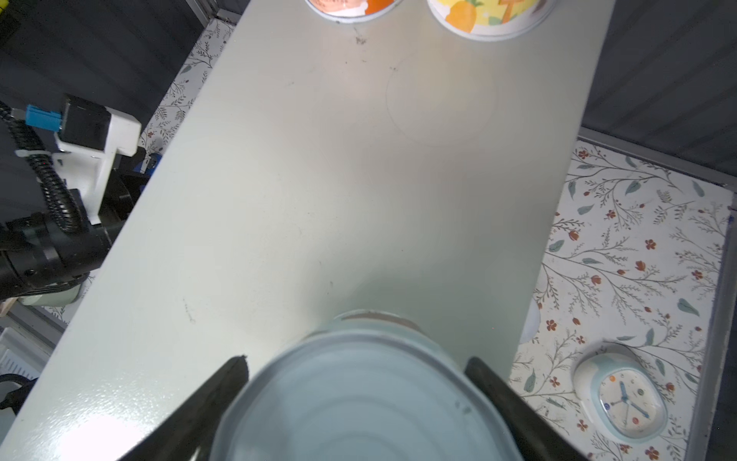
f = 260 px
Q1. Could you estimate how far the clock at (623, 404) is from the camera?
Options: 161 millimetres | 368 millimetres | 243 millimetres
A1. 368 millimetres

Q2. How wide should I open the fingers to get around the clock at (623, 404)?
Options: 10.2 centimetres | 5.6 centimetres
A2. 10.2 centimetres

